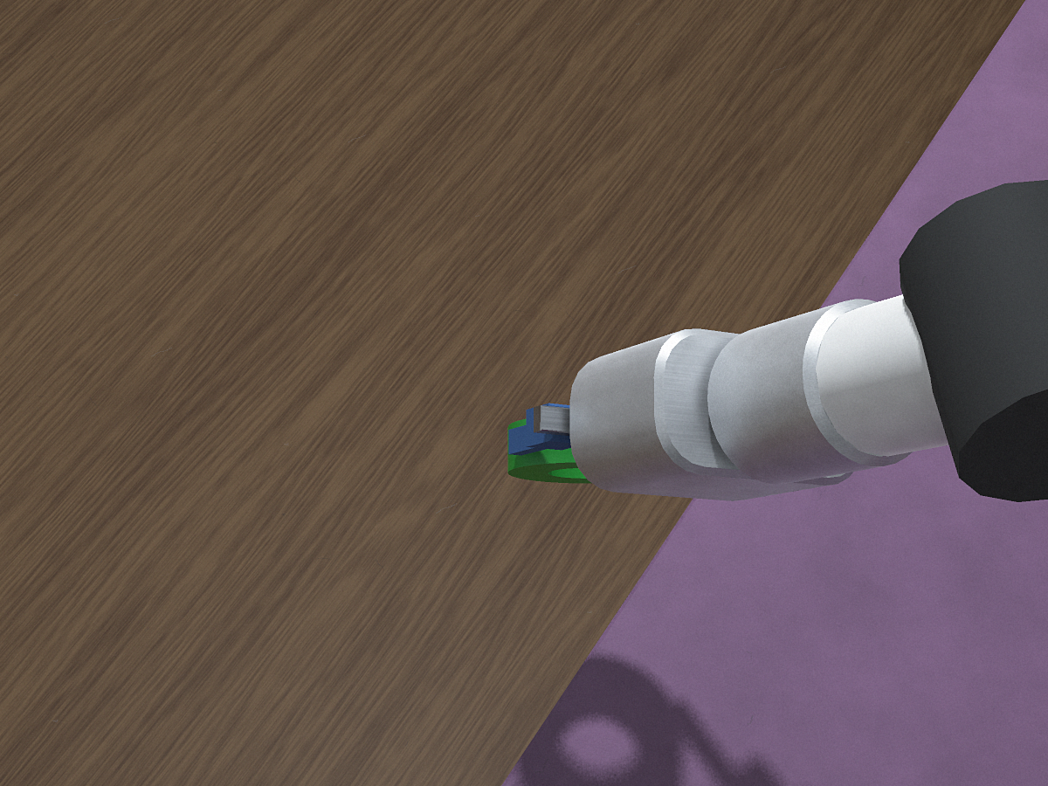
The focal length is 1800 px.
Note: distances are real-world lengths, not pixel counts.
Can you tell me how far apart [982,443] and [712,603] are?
339mm

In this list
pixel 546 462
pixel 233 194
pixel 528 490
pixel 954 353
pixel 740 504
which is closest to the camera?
pixel 954 353

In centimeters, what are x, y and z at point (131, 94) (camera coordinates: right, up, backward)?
(-46.7, 35.5, -213.8)

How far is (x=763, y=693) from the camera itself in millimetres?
797

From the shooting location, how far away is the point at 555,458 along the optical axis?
0.704 m

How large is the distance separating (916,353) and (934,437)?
3.1 cm

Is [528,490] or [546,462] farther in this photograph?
[528,490]

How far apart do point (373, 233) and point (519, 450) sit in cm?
134.1

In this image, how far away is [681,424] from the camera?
61.2 cm

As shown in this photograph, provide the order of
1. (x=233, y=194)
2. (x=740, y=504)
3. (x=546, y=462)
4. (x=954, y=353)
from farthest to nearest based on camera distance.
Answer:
(x=233, y=194) > (x=740, y=504) > (x=546, y=462) > (x=954, y=353)

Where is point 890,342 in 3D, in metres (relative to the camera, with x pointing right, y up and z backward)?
(0.110, 0.015, -0.540)

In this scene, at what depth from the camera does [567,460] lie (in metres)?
0.702

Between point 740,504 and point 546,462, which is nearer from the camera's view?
point 546,462

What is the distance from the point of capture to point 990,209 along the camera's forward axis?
1.680 ft

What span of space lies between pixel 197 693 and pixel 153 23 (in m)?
0.908

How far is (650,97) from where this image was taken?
2144 mm

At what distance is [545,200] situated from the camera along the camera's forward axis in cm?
205.1

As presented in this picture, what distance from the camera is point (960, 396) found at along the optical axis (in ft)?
1.638

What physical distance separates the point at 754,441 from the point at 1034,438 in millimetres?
120

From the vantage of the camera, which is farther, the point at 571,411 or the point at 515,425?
the point at 515,425

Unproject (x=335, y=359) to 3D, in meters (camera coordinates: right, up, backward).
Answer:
(-0.201, 0.036, -1.922)

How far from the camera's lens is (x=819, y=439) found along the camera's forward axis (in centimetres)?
57.3

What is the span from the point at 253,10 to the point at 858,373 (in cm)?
178.8
